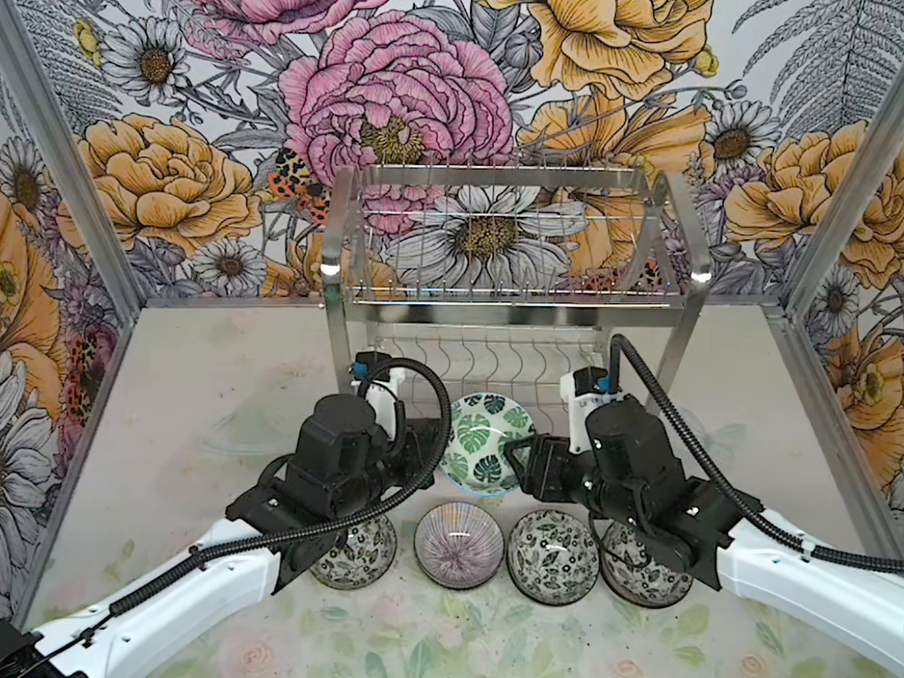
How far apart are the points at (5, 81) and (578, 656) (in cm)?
103.1
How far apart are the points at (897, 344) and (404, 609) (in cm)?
80.3
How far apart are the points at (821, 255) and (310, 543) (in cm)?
101.9
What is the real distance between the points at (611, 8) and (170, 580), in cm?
84.0
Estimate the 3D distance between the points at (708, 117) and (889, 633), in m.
0.770
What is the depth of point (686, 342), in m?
0.774
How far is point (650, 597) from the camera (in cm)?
86.8
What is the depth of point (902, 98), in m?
0.963
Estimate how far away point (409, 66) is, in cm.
94.6
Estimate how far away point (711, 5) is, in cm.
89.2
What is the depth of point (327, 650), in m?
0.854
